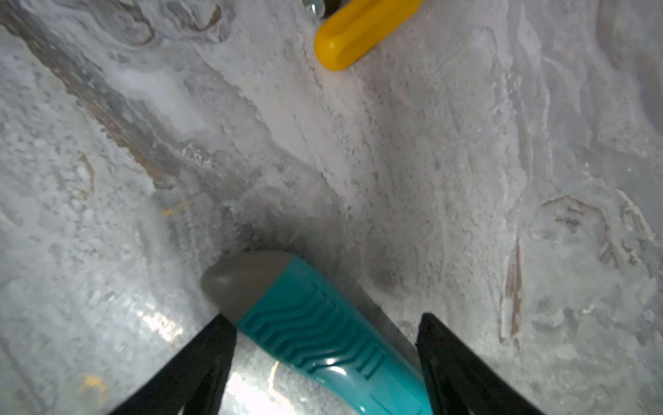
Q1. Does the TCP fall short of the yellow slider after 30 millimetres along its heading?
A1. Yes.

Q2. From the wrist cam's point of view, where is the yellow slider relative to the gripper's aim, horizontally and vertically? [mm] No need to be exact. Write numbers in words.
A2. Right by twelve millimetres, up by one hundred three millimetres.

